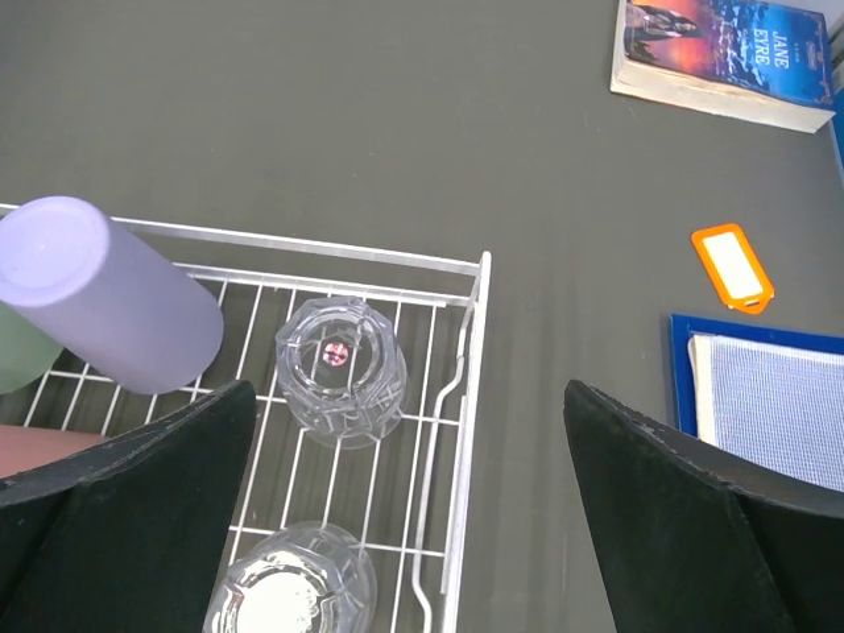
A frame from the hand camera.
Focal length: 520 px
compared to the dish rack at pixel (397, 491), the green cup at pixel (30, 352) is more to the left in this shot.
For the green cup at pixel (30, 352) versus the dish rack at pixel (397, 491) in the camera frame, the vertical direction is up.
